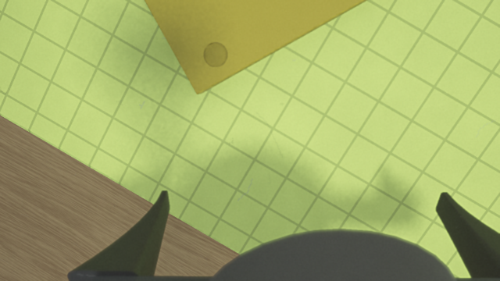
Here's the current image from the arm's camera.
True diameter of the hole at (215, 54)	0.012 m
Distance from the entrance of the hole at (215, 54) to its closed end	0.004 m
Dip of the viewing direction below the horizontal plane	79 deg
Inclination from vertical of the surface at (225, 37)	90 deg
